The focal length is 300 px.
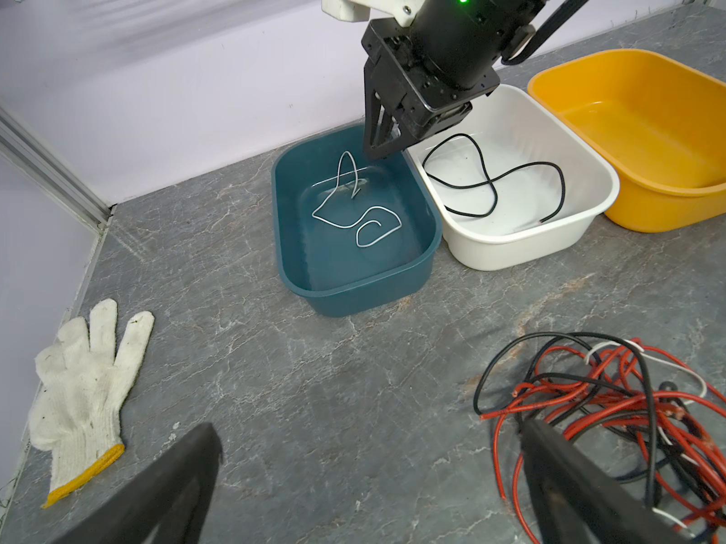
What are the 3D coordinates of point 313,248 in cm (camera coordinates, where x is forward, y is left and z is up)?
(38.7, 6.2, 2.9)

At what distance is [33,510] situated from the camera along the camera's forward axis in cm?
28.5

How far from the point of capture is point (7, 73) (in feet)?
1.373

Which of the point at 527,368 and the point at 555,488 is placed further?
the point at 527,368

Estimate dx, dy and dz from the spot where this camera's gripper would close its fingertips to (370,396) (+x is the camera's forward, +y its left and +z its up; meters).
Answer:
(0.186, -0.007, -0.057)

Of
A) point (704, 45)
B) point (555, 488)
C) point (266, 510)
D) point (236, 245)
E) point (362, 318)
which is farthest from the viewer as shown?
point (704, 45)

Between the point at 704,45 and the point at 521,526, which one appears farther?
the point at 704,45

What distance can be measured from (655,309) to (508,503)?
0.680 ft

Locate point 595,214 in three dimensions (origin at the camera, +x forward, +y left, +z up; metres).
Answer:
(0.264, -0.201, 0.047)

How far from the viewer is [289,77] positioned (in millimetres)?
509

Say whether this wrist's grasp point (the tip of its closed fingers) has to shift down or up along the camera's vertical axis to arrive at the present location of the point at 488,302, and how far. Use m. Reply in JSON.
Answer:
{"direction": "up", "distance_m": 0.022}

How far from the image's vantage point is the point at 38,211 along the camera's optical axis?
47.1 cm

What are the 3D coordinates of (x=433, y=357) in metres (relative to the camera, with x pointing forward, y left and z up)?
(0.289, -0.066, -0.074)

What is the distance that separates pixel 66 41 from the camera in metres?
0.412

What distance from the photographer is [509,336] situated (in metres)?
0.286

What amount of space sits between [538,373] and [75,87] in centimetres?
68.4

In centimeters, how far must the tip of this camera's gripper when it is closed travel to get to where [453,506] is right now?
18.6

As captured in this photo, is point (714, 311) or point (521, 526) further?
point (714, 311)

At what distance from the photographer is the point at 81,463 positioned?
0.291m

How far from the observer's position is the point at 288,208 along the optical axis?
0.392m

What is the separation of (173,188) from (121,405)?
35.4 cm

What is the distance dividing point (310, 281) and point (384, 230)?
4.31 inches

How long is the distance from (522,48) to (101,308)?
524 mm

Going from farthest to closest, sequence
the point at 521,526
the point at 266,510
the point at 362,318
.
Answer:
the point at 362,318, the point at 266,510, the point at 521,526

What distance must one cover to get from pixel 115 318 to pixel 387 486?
14.96 inches

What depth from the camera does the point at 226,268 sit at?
0.406 m

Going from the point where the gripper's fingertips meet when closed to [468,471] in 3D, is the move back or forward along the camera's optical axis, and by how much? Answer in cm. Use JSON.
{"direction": "forward", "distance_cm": 14.2}
